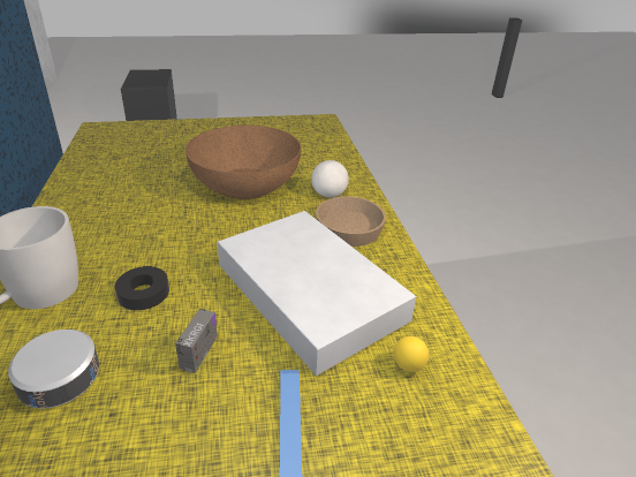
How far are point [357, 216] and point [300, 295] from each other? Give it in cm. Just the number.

26.9

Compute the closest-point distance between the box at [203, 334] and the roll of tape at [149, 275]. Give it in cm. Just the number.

8.4

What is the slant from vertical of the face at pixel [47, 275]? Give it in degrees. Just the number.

4

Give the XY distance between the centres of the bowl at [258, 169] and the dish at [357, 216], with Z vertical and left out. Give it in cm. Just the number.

23.6

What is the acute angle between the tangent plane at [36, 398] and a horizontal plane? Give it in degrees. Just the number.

90

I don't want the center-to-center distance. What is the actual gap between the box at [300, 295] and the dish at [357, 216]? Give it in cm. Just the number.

1.3

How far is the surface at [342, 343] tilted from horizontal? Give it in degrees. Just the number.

89

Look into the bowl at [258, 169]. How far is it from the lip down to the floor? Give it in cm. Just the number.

7.5

